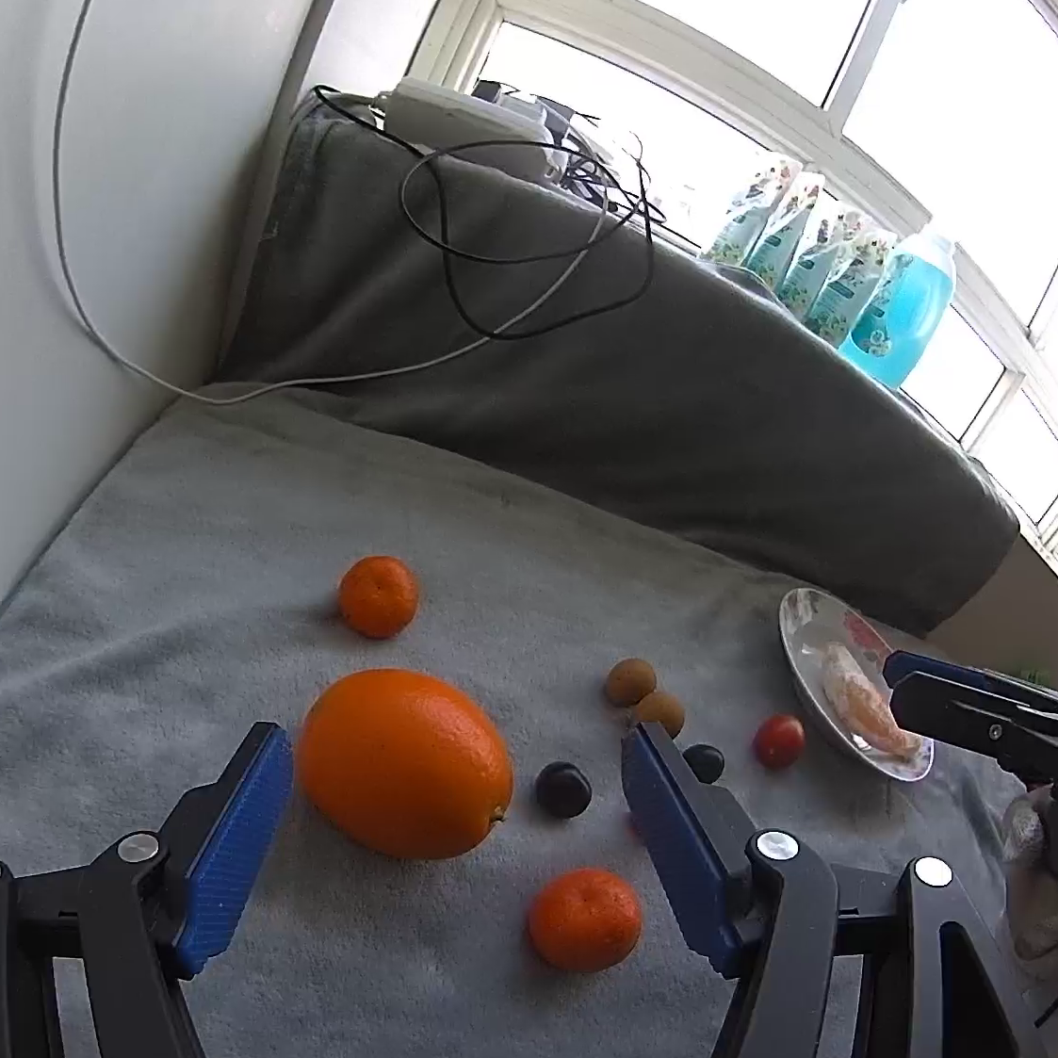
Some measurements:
<question>Please work out how wide the large orange seen at (403, 762) is.</question>
<answer>About 70 mm.</answer>
<question>What's the depth of the large orange seen at (403, 762) in this frame?</question>
<answer>About 166 mm.</answer>
